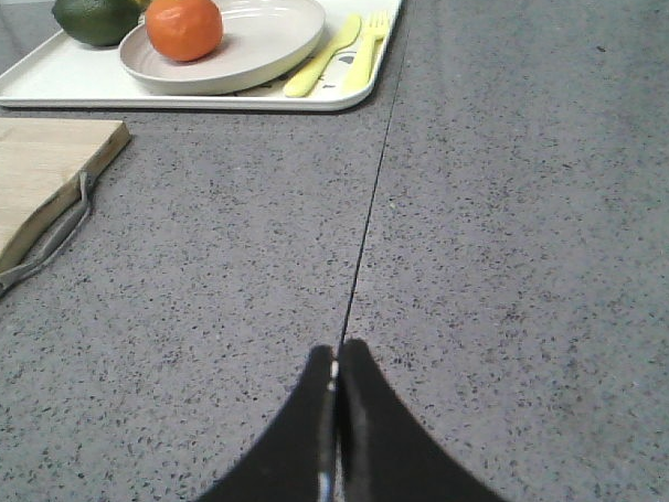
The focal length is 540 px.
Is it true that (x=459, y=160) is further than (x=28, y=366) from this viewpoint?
Yes

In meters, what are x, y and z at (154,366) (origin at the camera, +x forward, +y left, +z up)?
(0.286, 0.094, -0.060)

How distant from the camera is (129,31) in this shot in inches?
23.07

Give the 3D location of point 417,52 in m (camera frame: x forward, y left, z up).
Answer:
(0.510, -0.079, 0.187)

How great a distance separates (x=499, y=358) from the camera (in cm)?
26.6

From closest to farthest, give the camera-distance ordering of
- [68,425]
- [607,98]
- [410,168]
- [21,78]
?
[68,425]
[410,168]
[607,98]
[21,78]

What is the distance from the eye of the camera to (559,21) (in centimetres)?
52.3

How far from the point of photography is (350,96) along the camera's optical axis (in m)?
0.435

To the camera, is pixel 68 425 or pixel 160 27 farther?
pixel 160 27

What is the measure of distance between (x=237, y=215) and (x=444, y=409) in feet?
0.620

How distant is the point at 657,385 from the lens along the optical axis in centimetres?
24.6

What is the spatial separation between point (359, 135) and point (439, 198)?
0.323 feet

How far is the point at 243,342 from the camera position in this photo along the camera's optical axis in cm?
29.0

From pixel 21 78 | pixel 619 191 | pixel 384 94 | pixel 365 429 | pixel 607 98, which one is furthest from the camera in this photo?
pixel 21 78

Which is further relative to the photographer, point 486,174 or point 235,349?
point 486,174

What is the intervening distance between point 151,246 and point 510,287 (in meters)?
0.222

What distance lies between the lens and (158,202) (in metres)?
0.387

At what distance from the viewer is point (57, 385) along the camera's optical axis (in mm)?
284

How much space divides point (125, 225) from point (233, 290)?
0.108 meters

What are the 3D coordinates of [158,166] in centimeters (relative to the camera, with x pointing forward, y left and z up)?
(42.0, 13.6, 6.6)

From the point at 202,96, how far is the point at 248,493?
17.47 inches

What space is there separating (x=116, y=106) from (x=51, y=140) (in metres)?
0.075

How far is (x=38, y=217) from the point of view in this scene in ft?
1.209
